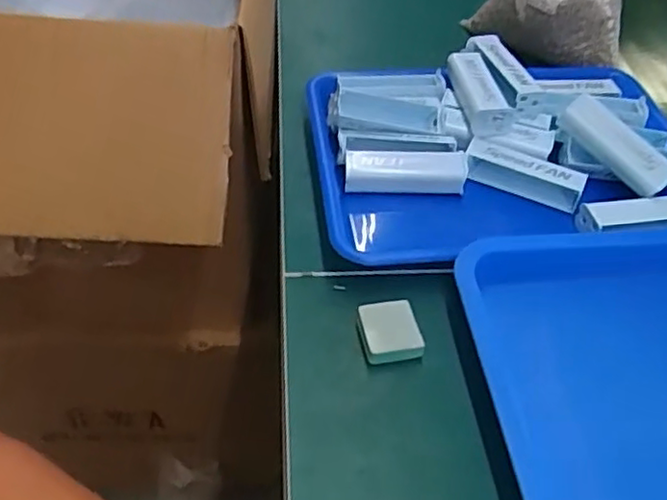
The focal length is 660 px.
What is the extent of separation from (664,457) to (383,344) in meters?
0.244

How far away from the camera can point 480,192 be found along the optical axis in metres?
0.572

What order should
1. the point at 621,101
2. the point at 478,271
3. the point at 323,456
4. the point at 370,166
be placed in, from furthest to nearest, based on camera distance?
the point at 621,101 > the point at 370,166 > the point at 478,271 > the point at 323,456

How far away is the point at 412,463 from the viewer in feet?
1.284

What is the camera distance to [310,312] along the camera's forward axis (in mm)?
477

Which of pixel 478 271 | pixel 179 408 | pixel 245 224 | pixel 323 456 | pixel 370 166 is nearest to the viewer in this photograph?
pixel 323 456

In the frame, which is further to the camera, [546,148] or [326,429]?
[546,148]

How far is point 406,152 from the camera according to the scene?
56.4 cm

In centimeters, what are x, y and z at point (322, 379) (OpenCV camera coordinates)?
(-0.7, 8.4, 43.2)

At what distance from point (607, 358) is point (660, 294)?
0.233ft

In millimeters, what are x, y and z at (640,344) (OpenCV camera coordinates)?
(242, 75, 516)

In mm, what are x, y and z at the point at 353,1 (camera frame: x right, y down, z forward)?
(42, -521, 1376)

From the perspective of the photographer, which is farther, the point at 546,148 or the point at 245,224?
the point at 245,224

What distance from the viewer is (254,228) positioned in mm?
802

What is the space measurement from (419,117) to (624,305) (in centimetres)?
23.3

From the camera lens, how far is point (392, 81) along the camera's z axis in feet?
2.063

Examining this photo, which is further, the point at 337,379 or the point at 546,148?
the point at 546,148

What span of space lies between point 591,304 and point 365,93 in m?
0.265

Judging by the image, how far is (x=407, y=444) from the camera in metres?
0.401

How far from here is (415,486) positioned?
0.382m

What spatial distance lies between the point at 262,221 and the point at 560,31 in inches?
15.46

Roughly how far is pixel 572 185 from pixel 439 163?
110 millimetres

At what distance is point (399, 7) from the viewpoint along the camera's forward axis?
1.367 meters
